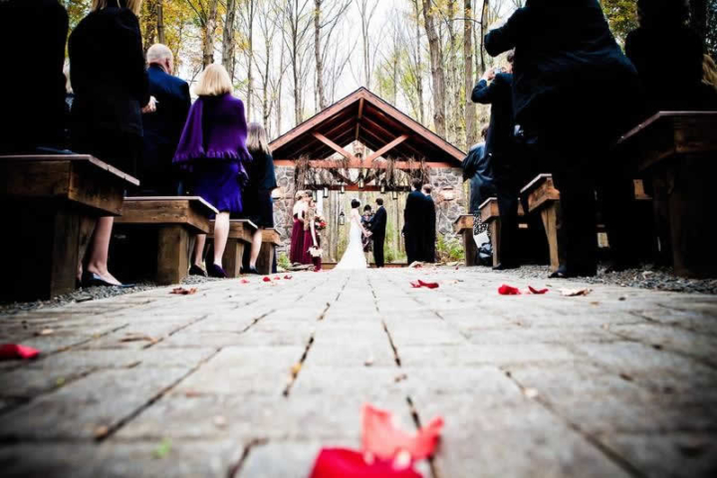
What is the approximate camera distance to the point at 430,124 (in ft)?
87.4

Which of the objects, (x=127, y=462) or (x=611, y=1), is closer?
(x=127, y=462)

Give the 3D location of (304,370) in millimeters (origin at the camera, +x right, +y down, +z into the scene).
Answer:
(-129, 313, 922)

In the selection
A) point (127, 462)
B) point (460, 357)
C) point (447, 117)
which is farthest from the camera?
point (447, 117)

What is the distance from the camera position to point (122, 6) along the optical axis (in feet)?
9.80

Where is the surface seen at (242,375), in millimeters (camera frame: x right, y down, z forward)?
(-266, 314, 892)

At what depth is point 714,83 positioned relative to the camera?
3.54 m

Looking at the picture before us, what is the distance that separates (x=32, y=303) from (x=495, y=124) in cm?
439

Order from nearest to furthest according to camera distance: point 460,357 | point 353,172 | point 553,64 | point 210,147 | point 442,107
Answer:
point 460,357
point 553,64
point 210,147
point 442,107
point 353,172

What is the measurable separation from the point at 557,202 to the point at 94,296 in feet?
12.0

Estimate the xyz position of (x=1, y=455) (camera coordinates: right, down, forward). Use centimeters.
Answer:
(-51, 31, 55)

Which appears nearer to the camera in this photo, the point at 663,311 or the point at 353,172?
the point at 663,311

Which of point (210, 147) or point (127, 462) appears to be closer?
point (127, 462)

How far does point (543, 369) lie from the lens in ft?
2.98

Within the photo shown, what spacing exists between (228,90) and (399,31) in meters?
22.7

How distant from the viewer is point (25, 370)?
933 mm

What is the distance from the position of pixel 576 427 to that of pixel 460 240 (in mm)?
13480

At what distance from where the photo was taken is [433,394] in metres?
0.77

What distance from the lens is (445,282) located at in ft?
11.1

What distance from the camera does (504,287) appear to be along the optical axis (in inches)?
87.8

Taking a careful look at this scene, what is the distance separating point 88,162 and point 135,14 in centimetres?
150

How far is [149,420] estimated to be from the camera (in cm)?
67

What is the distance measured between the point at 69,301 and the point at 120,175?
0.90 m
